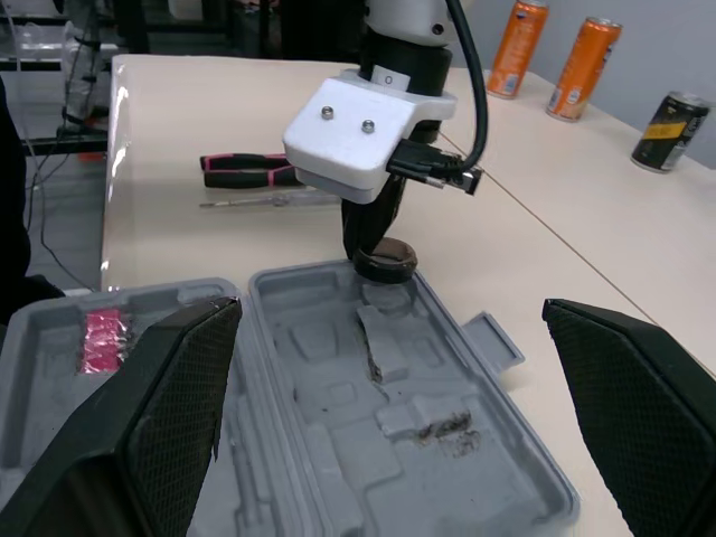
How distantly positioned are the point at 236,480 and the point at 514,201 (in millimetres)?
376

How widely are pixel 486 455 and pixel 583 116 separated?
0.653 m

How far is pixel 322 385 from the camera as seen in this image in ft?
0.815

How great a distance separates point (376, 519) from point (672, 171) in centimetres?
61.4

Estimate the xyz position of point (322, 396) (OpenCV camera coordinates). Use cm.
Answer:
(-2.3, 7.0, 24.2)

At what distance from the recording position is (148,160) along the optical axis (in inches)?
16.49

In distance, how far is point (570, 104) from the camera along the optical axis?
0.659m

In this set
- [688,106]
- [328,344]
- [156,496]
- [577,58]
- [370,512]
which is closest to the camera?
[156,496]

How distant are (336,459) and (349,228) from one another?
136 millimetres

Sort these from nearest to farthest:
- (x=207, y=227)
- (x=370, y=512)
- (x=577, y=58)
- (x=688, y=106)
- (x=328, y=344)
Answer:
(x=370, y=512)
(x=328, y=344)
(x=207, y=227)
(x=688, y=106)
(x=577, y=58)

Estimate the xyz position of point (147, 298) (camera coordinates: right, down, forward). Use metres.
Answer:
(-0.129, 0.017, 0.258)

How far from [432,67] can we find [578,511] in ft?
0.734

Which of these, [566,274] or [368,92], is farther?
[566,274]

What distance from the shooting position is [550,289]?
35.5 cm

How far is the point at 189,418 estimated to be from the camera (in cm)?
7.1

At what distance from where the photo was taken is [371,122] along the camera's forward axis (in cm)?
19.0

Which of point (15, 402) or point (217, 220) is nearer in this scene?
point (15, 402)

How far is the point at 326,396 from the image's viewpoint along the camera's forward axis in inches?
9.55

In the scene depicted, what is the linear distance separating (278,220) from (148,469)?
1.073 ft

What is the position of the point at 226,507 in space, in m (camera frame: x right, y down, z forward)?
(-0.060, 0.102, 0.187)

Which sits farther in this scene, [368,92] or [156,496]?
[368,92]

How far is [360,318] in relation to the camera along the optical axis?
0.284 meters

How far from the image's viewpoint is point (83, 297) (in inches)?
9.73
